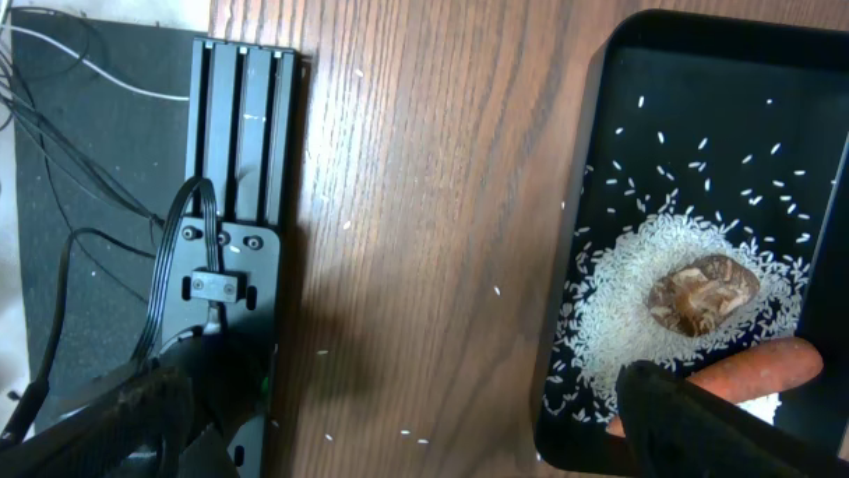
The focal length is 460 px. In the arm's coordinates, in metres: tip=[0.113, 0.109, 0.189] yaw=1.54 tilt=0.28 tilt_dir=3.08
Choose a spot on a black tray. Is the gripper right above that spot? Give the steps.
Black tray: at (742, 81)
Going straight down, the gripper lands at: (402, 224)
Error right in the image ≈ 0.204 m
Error up in the image ≈ 0.090 m
Image right, in the arm's axes = (cos(yaw), sin(yaw)) = (cos(1.54), sin(1.54)) = (0.031, 1.000)
Image up, in the arm's axes = (-sin(yaw), cos(yaw)) = (-1.000, 0.031)
Move = error right × image right + error up × image up = 0.204 × (0.031, 1.000) + 0.090 × (-1.000, 0.031) = (-0.084, 0.207) m
Goal = tip + move = (0.113, 0.109) + (-0.084, 0.207) = (0.029, 0.316) m
Distance to move = √((-0.084)² + 0.207²) = 0.223 m
Lined up (within 0.02 m)? 0.223 ≥ 0.02, so no
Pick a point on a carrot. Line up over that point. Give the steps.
Carrot: at (770, 368)
Going straight down, the gripper lands at: (402, 224)
Error right in the image ≈ 0.229 m
Error up in the image ≈ -0.083 m
Image right, in the arm's axes = (cos(yaw), sin(yaw)) = (cos(1.54), sin(1.54)) = (0.031, 1.000)
Image up, in the arm's axes = (-sin(yaw), cos(yaw)) = (-1.000, 0.031)
Move = error right × image right + error up × image up = 0.229 × (0.031, 1.000) + (-0.083) × (-1.000, 0.031) = (0.090, 0.226) m
Goal = tip + move = (0.113, 0.109) + (0.090, 0.226) = (0.203, 0.335) m
Distance to move = √(0.090² + 0.226²) = 0.243 m
Lined up to begin with (within 0.02 m)? 0.243 ≥ 0.02, so no
